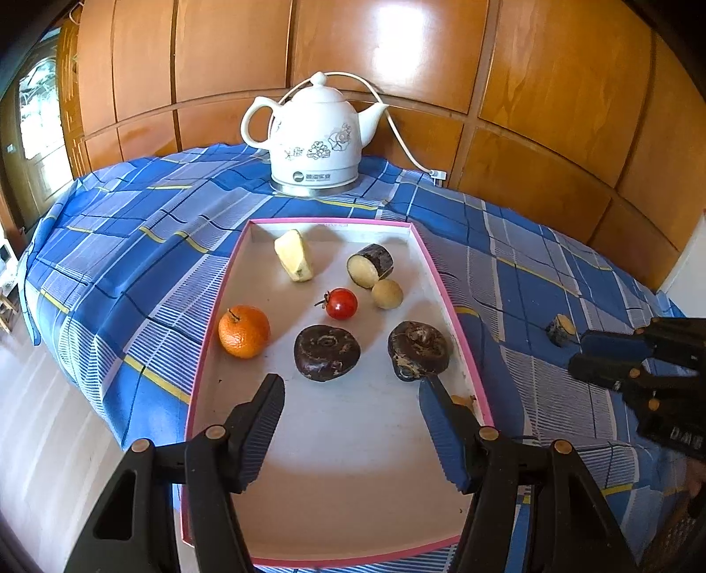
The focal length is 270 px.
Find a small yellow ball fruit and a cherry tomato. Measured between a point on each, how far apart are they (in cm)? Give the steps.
Small yellow ball fruit: at (387, 294), depth ≈ 22.7 cm
Cherry tomato: at (341, 303), depth ≈ 21.4 cm
Gap across the image ≈ 3.9 cm
Depth gap = 22.7 - 21.4 = 1.3 cm
Straight-line distance = √(gap across the image² + depth gap²) = √(3.9² + 1.3²) = 4.1 cm
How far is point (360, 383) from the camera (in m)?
0.191
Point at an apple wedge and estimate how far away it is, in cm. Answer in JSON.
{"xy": [294, 255], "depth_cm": 23.6}
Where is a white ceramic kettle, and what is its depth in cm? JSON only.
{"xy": [316, 141], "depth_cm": 32.5}
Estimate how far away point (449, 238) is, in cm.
34.6
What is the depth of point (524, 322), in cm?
25.9
